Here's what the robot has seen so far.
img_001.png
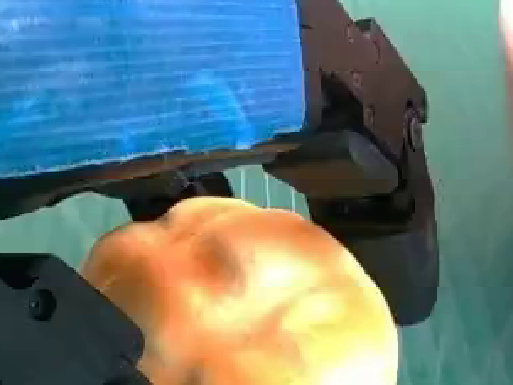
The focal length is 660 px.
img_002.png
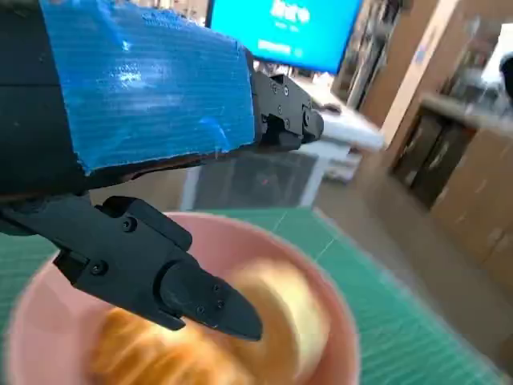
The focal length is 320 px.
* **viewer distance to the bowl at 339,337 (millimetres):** 209
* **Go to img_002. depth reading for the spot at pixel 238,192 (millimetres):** 1285
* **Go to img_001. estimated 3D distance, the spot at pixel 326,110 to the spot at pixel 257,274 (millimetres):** 36
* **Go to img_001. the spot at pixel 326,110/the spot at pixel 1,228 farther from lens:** spot at pixel 1,228
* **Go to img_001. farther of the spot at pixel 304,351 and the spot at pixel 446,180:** spot at pixel 446,180
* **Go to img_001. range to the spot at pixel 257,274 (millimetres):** 117
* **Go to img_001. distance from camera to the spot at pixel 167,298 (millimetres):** 115
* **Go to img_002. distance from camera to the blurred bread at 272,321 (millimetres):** 190
